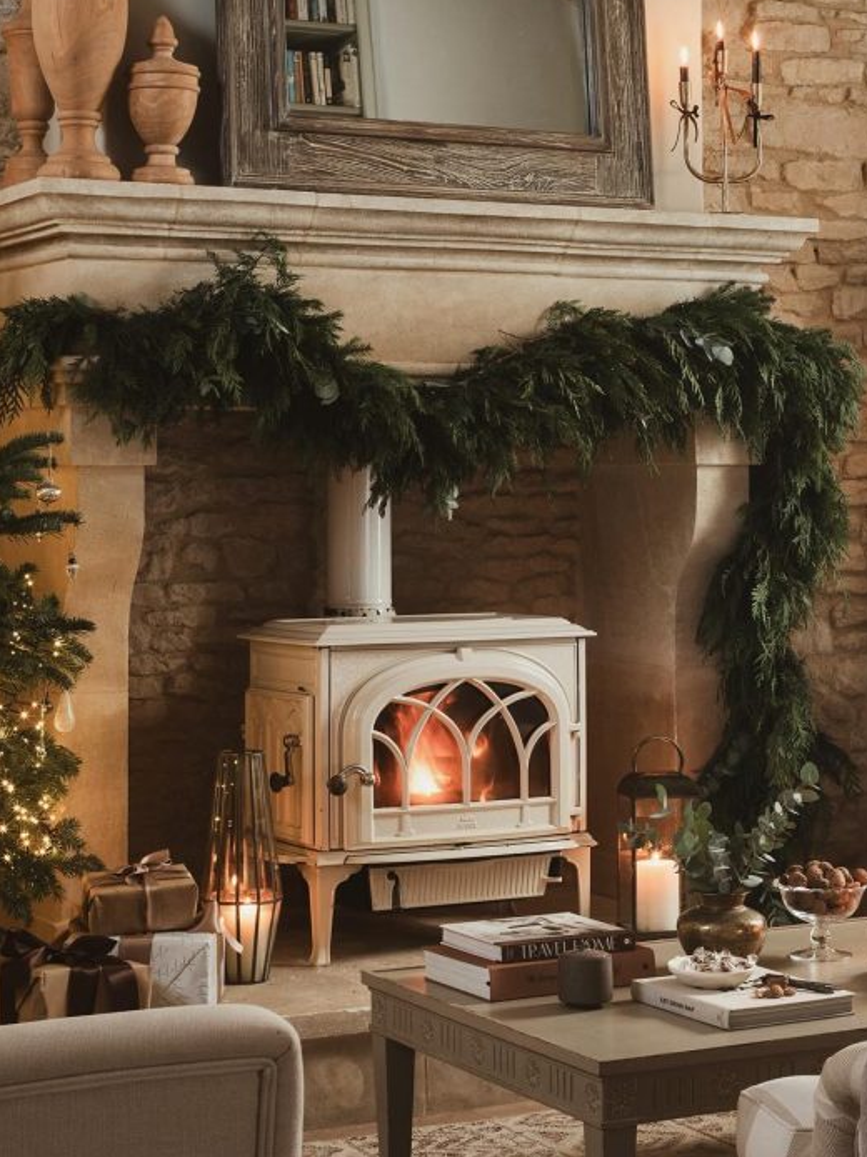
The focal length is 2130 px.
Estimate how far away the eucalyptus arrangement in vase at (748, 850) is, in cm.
396.7
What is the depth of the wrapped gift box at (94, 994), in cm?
372.7
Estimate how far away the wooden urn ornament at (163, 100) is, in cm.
496.1
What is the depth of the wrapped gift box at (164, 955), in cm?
437.5
